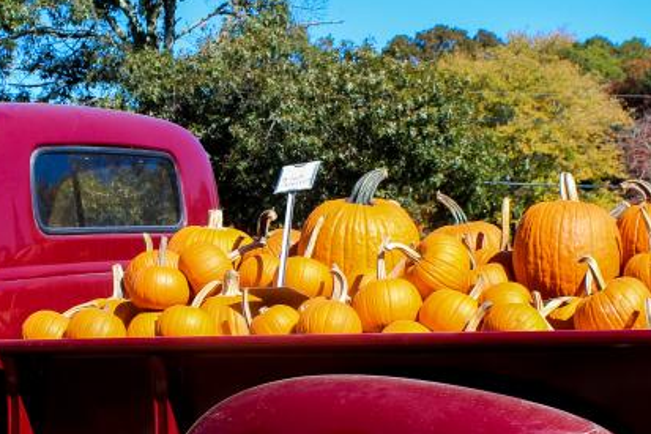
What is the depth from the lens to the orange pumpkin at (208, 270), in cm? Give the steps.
Edge pixels: (185, 277), (226, 251)
True size parallel to the image plane ~ 17.2 cm
Size in the image = sqrt((226 - 185)**2 + (277 - 251)**2) = 49 px
Focal length ~ 1220 px
Depth = focal length * true size / size in the image = 1220 * 17.2 / 49 = 428.2 cm
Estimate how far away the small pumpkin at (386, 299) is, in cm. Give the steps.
Edge pixels: (350, 302), (422, 302)
True size parallel to the image plane ~ 22.8 cm
Size in the image = 422 - 350 = 72 px
Depth = focal length * true size / size in the image = 1220 * 22.8 / 72 = 386.3 cm
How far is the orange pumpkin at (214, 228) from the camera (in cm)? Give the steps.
Edge pixels: (168, 242), (252, 240)
True size parallel to the image plane ~ 32.2 cm
Size in the image = sqrt((252 - 168)**2 + (242 - 240)**2) = 84 px
Depth = focal length * true size / size in the image = 1220 * 32.2 / 84 = 467.7 cm
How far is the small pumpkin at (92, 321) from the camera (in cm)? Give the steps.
Edge pixels: (66, 328), (126, 328)
True size parallel to the image plane ~ 20.3 cm
Size in the image = 126 - 66 = 60 px
Depth = focal length * true size / size in the image = 1220 * 20.3 / 60 = 412.8 cm
